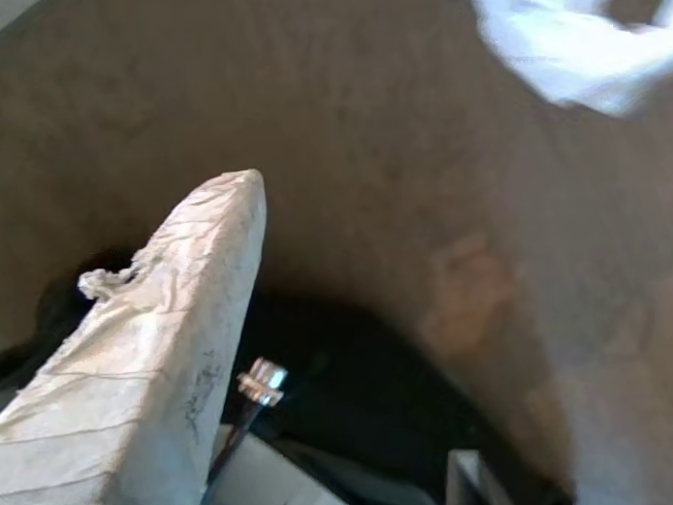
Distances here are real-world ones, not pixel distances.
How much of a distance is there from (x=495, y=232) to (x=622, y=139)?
0.147 m

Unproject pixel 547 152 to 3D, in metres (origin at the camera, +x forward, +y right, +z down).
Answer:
(0.550, 0.179, -0.085)

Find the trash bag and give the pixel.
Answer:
[603, 16]

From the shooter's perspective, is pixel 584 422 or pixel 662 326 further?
pixel 584 422

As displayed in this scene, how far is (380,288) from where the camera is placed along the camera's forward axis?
69.2 centimetres

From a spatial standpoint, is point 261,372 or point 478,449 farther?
point 478,449

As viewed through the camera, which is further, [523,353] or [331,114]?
[523,353]

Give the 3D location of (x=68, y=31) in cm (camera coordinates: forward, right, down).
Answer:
(62.6, -23.0, -19.3)

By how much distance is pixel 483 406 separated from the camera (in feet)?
2.423

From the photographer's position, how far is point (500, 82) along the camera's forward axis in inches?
20.91

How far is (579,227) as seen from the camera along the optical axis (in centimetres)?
58.0

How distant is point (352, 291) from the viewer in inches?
27.71

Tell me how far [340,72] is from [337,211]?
0.139 m

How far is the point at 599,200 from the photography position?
1.837 feet

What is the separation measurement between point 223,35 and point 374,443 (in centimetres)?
36.5

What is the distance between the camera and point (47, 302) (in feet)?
2.245

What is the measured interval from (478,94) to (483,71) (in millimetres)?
20

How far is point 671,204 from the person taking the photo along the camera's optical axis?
21.27 inches
